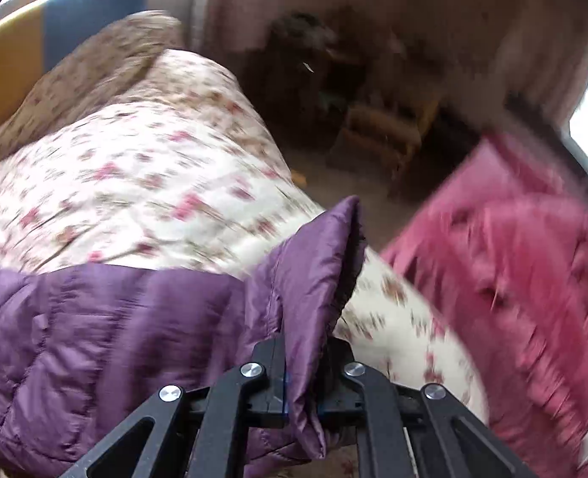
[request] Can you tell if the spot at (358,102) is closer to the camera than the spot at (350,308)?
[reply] No.
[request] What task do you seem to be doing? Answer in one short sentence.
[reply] You seem to be picking up or moving a piece of purple padded fabric.
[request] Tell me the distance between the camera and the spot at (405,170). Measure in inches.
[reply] 43.6
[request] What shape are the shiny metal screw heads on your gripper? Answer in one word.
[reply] Round
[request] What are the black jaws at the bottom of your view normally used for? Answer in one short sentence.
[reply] They are used for gripping and holding things.
